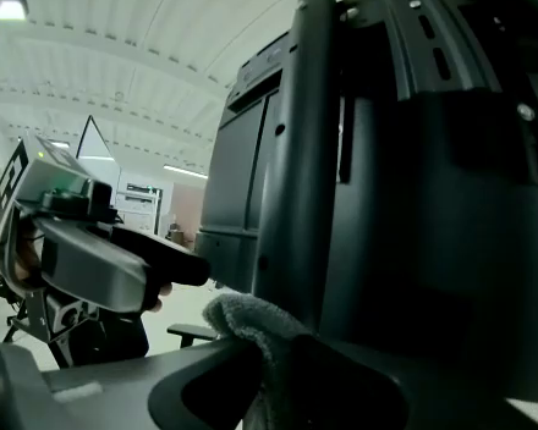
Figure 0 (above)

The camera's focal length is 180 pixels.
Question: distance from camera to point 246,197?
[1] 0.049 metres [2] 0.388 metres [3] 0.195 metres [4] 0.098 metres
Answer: 2

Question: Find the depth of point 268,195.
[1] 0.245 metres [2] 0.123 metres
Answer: 2

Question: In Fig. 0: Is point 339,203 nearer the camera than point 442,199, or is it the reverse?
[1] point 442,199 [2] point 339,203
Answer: 1

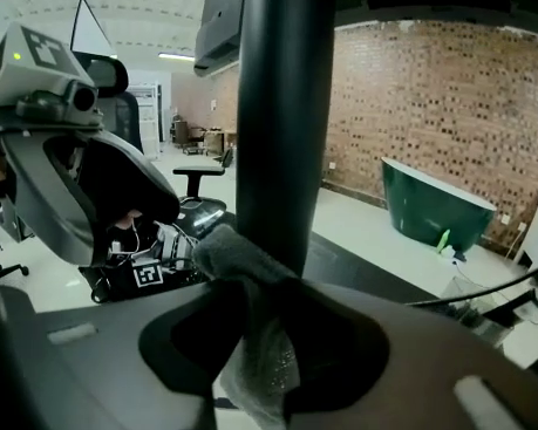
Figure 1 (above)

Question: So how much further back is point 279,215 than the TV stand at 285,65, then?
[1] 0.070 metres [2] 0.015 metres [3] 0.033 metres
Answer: 3

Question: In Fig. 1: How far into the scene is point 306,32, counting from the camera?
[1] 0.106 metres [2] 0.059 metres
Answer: 2

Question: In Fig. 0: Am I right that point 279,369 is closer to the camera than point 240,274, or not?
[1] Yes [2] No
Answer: 1

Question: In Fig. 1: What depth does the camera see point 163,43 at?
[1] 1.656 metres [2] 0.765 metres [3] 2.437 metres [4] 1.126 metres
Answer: 3

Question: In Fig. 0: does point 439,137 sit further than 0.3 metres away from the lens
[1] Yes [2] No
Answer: 2

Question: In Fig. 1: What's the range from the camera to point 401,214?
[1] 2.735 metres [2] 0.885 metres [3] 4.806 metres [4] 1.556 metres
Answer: 4

